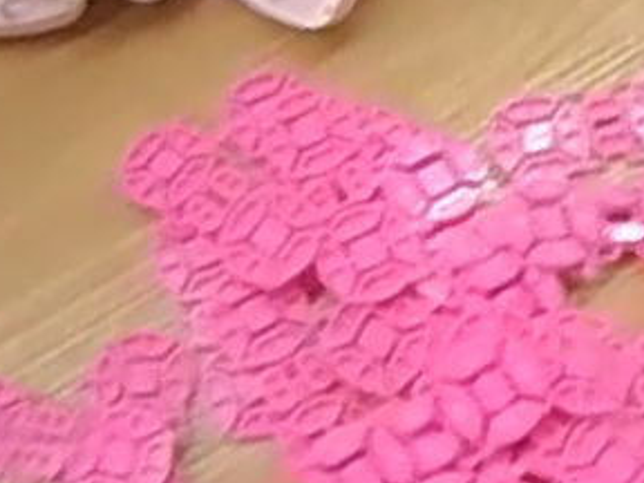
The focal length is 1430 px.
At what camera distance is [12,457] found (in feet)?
1.417

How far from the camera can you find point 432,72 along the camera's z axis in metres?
0.461

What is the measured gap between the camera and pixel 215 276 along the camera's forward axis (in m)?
0.441

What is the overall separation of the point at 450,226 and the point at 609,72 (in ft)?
0.257

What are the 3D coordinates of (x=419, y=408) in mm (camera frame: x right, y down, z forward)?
(28, 48, 415)

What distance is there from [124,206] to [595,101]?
0.511ft

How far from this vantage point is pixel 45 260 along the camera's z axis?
1.485 ft

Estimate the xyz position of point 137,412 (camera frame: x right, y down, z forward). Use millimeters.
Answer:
(-55, 51, 431)

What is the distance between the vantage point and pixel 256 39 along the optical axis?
1.551ft

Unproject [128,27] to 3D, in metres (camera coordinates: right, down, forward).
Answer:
(-0.065, -0.072, 0.479)

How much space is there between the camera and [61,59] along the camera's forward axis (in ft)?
1.575

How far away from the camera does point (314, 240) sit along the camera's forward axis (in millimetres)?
436

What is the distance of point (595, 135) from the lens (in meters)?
0.455

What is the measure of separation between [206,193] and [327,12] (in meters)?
0.071

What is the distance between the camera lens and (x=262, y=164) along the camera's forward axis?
17.75 inches

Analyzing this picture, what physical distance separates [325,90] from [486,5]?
63 millimetres
